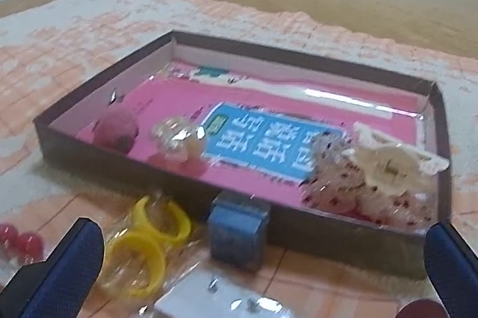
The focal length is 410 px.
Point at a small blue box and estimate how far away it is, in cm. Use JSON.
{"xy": [239, 231], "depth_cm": 20.9}
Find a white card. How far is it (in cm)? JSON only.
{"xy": [18, 242], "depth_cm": 19.0}
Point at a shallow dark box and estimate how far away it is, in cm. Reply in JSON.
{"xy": [149, 172], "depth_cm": 24.9}
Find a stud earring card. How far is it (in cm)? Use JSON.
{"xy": [222, 313], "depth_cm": 18.5}
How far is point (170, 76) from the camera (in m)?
0.437
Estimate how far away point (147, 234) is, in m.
0.210
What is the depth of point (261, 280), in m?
0.221
